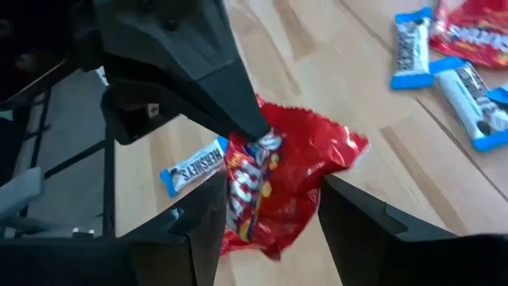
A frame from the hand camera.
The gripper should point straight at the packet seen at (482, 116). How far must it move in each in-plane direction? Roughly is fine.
right 7 inches and up 0 inches
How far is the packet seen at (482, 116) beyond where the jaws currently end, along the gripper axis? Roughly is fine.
4 inches
